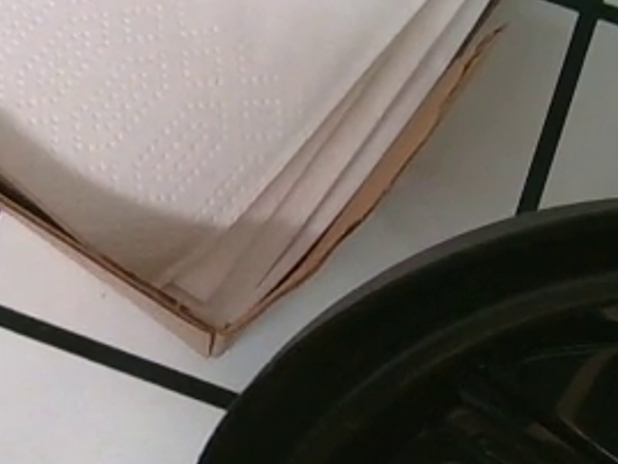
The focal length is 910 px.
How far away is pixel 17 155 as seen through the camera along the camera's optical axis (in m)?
0.129

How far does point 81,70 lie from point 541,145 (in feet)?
0.317

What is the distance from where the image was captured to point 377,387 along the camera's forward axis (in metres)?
0.083

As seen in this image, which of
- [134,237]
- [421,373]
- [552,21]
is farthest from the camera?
[552,21]

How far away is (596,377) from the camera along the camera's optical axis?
0.327 ft

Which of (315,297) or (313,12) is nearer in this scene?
(313,12)

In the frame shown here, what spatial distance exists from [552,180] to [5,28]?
109 millimetres

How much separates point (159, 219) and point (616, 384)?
0.212 feet

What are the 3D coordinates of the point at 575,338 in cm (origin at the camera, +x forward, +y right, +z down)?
(9.8, 2.7, 1.1)

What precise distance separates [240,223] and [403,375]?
0.056 meters

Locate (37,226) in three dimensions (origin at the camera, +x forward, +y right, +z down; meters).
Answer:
(0.131, -0.040, -0.001)

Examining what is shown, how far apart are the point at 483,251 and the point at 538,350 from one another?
20 mm

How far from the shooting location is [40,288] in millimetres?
172

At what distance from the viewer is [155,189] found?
0.131 meters

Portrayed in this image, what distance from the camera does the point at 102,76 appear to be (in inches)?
5.30

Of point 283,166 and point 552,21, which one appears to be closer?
point 283,166

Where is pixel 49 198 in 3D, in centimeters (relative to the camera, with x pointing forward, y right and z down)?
(12.9, -3.8, -0.5)

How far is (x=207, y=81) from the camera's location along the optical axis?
13.6cm

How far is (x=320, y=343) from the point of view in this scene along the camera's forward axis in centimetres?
8.5

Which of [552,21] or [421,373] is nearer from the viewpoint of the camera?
[421,373]

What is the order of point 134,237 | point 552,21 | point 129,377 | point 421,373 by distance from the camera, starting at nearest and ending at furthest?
point 421,373, point 134,237, point 129,377, point 552,21

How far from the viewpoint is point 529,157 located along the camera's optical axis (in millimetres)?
188
